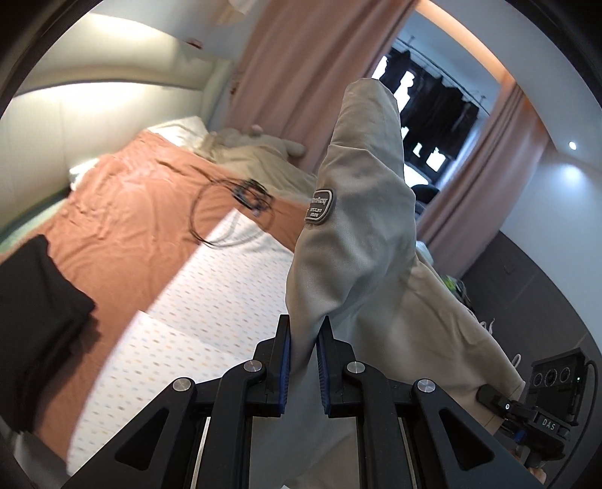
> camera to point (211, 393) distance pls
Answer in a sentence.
It's 0.067m away.
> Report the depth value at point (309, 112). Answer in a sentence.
The camera is 1.337m from point (309, 112).
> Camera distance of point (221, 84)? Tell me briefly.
About 1.168m.
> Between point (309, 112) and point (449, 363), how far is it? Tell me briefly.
Roughly 1.601m.
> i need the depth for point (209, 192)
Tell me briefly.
Roughly 0.777m.
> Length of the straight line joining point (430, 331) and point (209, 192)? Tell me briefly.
0.814m
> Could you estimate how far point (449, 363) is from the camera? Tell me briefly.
0.185m or so.
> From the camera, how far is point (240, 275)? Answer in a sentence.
It's roughly 0.690m from the lens.
